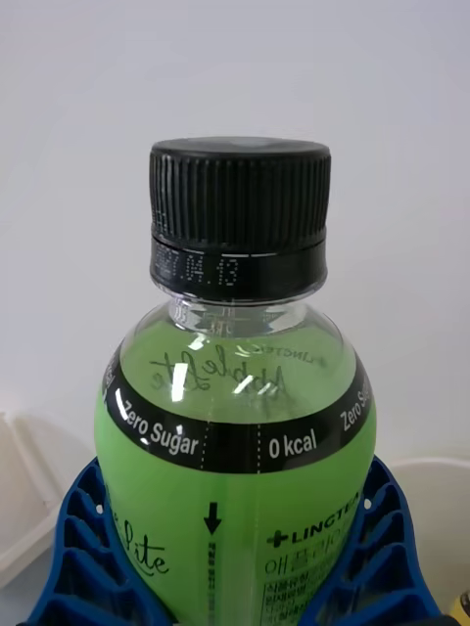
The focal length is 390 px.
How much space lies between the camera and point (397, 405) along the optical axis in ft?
1.137

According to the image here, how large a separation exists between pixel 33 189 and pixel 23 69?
0.413 ft

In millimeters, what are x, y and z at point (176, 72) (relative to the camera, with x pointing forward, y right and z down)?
(345, -52, -219)

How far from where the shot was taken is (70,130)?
41.4 cm

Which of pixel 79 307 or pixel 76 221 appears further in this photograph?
pixel 79 307

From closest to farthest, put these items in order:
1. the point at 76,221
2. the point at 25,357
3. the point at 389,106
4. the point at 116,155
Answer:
the point at 389,106 → the point at 116,155 → the point at 76,221 → the point at 25,357

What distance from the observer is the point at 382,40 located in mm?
271

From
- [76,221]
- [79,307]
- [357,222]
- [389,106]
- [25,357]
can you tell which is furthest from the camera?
[25,357]

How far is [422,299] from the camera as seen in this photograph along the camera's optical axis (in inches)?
12.22

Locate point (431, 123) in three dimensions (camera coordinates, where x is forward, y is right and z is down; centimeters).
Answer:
(27.1, 14.1, -13.6)

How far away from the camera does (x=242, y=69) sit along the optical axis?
321mm

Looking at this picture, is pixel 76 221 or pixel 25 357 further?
pixel 25 357

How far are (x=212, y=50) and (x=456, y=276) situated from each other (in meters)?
0.276

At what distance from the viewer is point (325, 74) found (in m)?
0.294

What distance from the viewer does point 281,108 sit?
0.316 metres

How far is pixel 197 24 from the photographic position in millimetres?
325

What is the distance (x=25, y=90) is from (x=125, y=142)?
0.146 metres

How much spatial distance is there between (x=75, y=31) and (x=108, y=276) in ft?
0.811

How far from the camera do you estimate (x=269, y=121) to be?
0.323 m

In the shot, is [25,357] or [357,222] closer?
[357,222]

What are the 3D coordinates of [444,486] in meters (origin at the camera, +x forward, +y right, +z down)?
(0.313, 0.173, 0.142)

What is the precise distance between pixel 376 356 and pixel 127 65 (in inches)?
14.16

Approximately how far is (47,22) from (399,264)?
0.419 m
